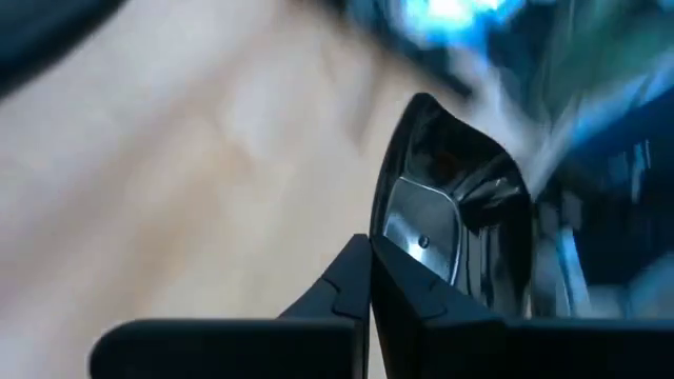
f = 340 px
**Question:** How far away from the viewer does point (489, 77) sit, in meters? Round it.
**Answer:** About 0.42m.

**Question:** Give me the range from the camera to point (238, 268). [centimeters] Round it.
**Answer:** About 21cm.

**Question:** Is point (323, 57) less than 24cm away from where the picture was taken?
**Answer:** No.

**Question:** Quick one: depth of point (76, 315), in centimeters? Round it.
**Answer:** About 16cm.

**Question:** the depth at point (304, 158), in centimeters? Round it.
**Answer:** About 28cm.

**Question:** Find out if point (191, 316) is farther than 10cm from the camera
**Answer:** Yes.

